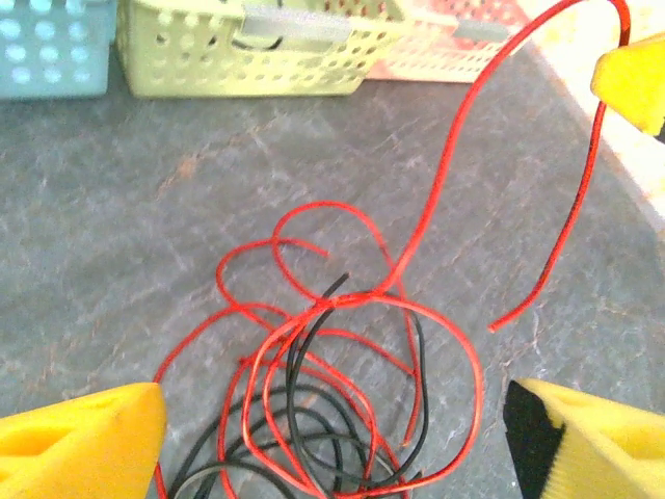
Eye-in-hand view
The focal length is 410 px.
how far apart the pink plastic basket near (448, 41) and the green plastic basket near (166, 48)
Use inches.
10.2 inches

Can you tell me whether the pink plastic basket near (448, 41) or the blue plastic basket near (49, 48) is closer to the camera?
the blue plastic basket

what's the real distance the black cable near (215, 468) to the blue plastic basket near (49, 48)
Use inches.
9.2 inches

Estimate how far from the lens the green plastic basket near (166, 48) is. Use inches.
9.6 inches

